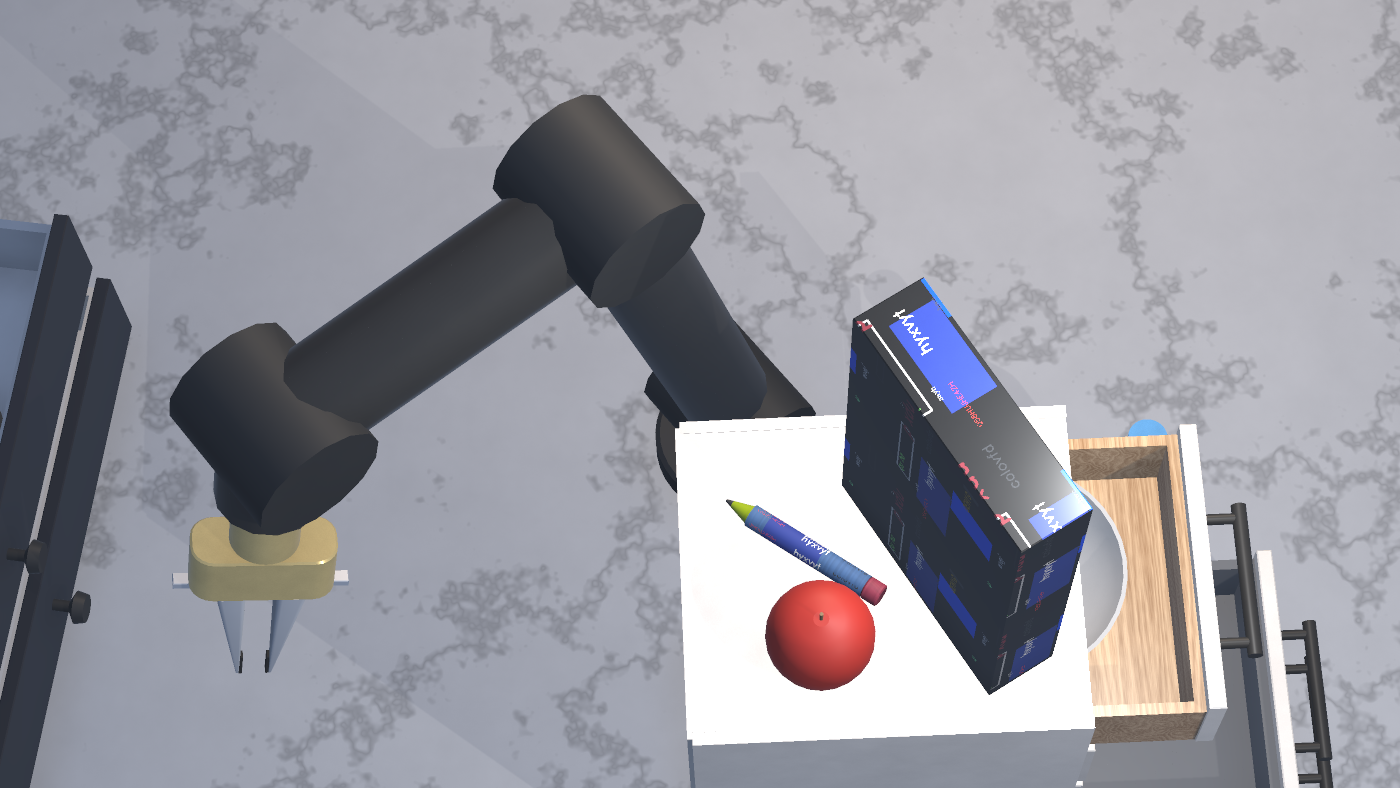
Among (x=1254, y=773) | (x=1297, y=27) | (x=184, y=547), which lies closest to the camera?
(x=1254, y=773)

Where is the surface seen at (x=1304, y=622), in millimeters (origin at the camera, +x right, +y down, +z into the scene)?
(479, 181, 2470)

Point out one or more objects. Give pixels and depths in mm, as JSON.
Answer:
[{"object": "box", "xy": [960, 486], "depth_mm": 1900}]

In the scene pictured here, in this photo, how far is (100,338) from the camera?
262.7 cm

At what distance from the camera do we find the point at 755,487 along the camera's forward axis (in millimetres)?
2182

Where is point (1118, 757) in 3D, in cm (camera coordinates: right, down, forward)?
(33.2, 28.9, 247.3)

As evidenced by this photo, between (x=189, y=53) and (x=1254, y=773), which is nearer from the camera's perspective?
(x=1254, y=773)

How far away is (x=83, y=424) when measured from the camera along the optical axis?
8.546 feet

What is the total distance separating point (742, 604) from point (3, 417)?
0.683m

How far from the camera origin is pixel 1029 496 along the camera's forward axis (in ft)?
6.137

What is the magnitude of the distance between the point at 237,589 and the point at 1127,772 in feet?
2.402

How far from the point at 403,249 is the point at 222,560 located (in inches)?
24.94

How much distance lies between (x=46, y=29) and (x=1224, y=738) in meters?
1.249

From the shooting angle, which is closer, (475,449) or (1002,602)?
(1002,602)

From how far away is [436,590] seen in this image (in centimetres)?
264.7

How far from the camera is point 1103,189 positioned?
9.130 feet

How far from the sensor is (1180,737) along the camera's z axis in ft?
7.195

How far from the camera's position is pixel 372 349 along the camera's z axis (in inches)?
81.74
